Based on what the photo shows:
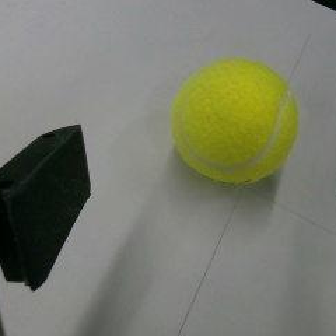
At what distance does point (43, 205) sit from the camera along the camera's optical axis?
0.078m

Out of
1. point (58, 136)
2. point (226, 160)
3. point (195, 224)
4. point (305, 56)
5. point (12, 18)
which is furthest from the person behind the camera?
point (305, 56)

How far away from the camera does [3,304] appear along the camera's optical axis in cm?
13.6

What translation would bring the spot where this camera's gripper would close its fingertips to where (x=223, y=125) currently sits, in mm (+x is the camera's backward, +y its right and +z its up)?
(-28, 11, 15)

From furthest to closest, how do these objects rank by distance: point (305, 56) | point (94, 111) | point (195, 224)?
point (305, 56) > point (94, 111) > point (195, 224)

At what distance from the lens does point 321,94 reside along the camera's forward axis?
0.238 meters

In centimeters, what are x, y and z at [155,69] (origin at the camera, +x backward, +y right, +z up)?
(-22.6, -0.8, 7.3)

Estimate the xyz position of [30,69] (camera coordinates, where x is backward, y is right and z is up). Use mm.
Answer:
(-209, -90, 65)

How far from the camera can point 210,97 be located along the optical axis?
0.447ft

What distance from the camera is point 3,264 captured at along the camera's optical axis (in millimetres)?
72

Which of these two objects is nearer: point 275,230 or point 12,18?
point 275,230

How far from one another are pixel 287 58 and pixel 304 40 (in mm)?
40

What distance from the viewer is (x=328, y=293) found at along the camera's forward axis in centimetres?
15.5

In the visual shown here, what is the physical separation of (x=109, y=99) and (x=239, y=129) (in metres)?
0.103

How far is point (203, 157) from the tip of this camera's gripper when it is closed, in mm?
39

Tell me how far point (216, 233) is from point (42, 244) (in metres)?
0.106

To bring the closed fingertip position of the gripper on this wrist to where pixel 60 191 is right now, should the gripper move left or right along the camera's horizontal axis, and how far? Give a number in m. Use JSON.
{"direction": "left", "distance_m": 0.043}

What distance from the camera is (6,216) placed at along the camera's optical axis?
0.221 feet

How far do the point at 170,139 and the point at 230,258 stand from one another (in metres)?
0.081

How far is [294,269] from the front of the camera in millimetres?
160

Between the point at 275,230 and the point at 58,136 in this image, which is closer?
the point at 58,136

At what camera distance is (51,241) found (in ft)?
0.264

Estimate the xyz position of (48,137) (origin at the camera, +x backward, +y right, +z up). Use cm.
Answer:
(-9.0, -3.4, 0.9)

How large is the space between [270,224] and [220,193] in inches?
1.34

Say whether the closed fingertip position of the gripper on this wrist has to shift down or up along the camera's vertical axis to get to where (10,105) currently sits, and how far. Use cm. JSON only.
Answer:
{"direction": "up", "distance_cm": 3.3}

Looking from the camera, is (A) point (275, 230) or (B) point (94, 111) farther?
(B) point (94, 111)

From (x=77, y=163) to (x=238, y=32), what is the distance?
227mm
